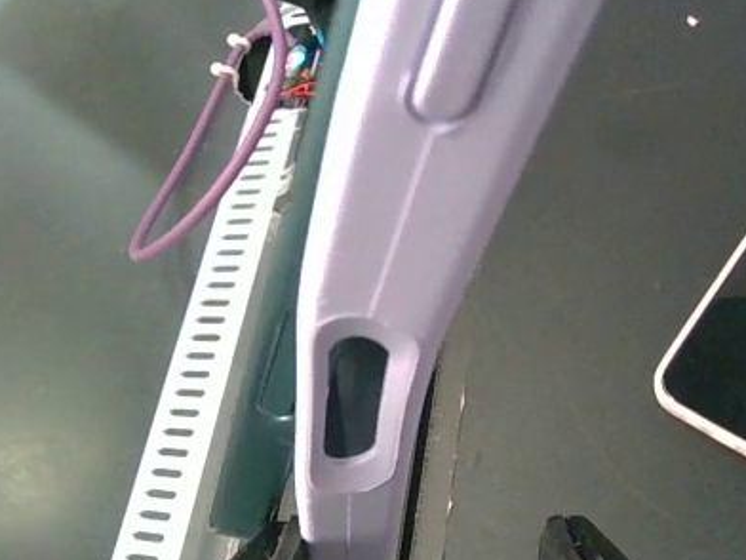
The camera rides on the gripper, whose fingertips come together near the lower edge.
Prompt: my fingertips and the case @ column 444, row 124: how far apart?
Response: ~64 mm

